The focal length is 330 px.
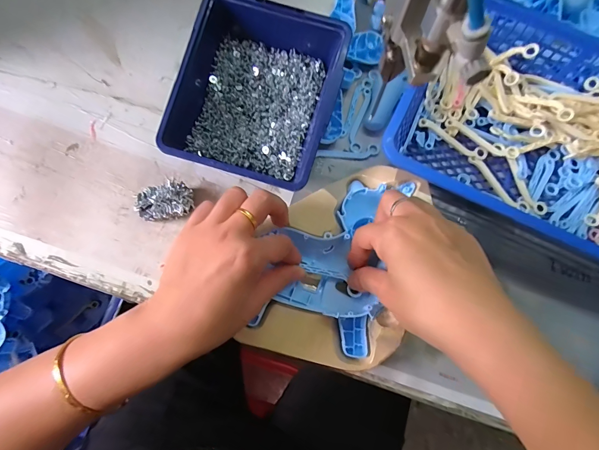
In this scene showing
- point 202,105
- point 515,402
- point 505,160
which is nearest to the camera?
point 515,402

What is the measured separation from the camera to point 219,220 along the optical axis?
0.237 meters

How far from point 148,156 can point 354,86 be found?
0.243 m

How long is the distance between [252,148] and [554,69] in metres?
0.336

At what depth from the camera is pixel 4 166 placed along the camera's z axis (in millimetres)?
326

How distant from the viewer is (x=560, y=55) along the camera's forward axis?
34.5cm

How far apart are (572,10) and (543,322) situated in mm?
353

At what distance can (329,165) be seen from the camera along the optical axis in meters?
0.354

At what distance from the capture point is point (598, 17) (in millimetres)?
379

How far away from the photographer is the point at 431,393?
1.021 ft

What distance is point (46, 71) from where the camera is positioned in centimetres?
35.1

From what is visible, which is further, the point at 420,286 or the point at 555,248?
the point at 555,248

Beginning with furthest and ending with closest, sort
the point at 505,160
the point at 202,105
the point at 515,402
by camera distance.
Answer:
the point at 505,160 > the point at 202,105 > the point at 515,402

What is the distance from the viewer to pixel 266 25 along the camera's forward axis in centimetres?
33.9

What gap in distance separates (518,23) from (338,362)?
1.243 ft

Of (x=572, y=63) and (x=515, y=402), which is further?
(x=572, y=63)

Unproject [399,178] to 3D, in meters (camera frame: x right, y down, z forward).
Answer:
(0.092, -0.044, 0.304)

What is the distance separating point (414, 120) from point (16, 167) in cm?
42.2

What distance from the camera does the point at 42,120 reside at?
0.341 m

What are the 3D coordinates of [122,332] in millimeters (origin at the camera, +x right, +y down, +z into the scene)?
(-120, 72, 218)

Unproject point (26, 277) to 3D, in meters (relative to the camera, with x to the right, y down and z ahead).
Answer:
(-0.454, 0.086, 0.527)

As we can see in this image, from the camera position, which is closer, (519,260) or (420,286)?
(420,286)

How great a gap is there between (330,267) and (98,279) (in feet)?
0.746
